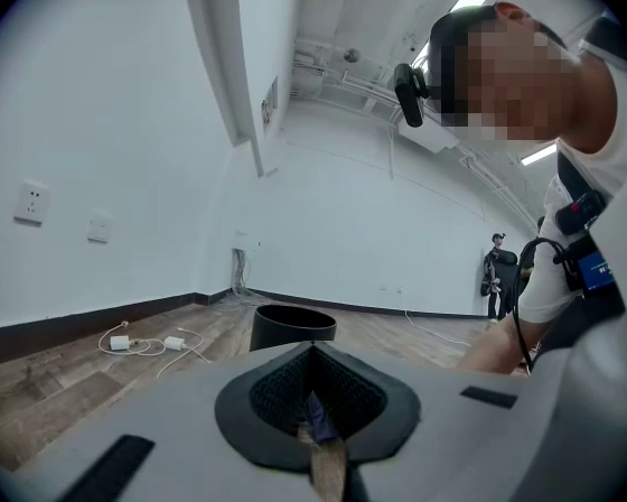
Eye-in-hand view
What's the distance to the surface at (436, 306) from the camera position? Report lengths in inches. Roughly 91.6 inches
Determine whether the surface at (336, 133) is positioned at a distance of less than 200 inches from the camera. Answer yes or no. Yes
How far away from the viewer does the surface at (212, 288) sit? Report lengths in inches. Roughly 48.4 inches
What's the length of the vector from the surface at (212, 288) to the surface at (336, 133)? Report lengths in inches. Roughly 105.4 inches
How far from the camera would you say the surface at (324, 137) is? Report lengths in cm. Roughly 230.0 centimetres
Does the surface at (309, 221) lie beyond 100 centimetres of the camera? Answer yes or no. Yes
